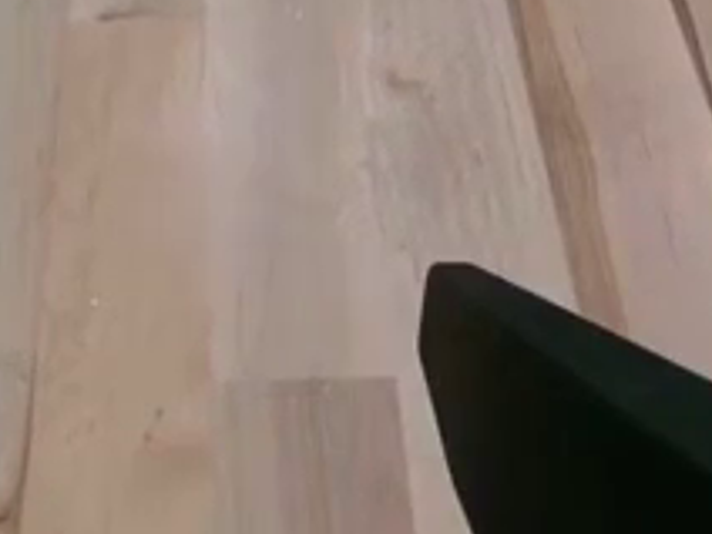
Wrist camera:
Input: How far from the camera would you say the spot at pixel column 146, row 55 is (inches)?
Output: Roughly 12.5 inches from the viewpoint.
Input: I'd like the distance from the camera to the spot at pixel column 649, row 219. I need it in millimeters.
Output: I'd estimate 289 millimeters.
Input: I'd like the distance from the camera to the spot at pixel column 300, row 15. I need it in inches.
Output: It's about 12.8 inches away.
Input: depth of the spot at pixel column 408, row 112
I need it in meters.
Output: About 0.306 meters from the camera.
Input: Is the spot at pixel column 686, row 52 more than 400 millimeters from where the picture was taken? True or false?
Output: False
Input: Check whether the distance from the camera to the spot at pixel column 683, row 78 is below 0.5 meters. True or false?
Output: True
